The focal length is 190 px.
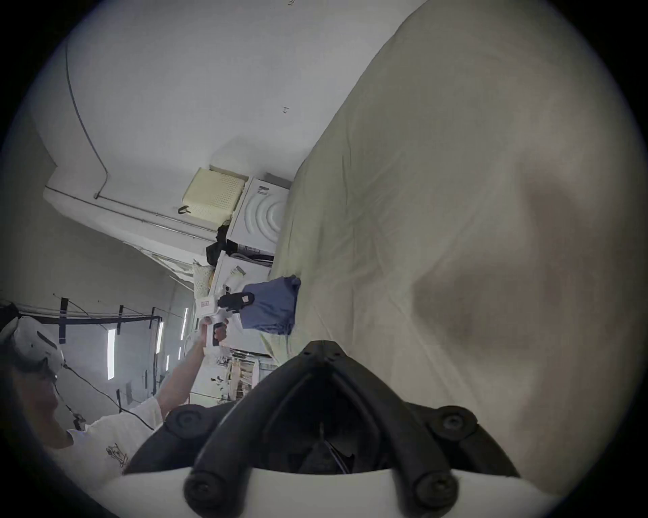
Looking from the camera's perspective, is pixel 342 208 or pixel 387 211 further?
pixel 342 208

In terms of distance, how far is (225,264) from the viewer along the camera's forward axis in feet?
3.61

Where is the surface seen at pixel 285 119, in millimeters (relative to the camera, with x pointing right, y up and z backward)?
(-238, 858, -963)

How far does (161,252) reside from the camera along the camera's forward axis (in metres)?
2.04

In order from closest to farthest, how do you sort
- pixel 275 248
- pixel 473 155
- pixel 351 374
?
pixel 351 374 → pixel 473 155 → pixel 275 248

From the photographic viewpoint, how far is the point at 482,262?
10.5 centimetres

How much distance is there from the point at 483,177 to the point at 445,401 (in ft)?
0.57

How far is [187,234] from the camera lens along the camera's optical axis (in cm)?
177.4

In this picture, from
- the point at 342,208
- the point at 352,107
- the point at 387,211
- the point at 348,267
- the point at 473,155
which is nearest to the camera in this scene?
the point at 473,155

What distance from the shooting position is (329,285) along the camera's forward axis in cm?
32.3

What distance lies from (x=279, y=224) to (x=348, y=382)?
133.0 cm

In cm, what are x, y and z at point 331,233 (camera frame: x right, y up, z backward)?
(1.5, 5.0, -37.1)

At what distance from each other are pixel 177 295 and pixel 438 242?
5.34m

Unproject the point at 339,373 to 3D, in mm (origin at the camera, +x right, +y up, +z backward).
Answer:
(7, -51, -76)

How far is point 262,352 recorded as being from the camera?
106.4 cm

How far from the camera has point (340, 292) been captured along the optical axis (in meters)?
0.28

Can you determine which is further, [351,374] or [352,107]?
[352,107]

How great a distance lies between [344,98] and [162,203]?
2.23 metres

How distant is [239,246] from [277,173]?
692 mm

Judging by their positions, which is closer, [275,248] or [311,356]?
[311,356]

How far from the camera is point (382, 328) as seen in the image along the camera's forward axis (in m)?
0.18

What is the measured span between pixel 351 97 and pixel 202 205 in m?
1.27

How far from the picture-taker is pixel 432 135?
0.547 feet
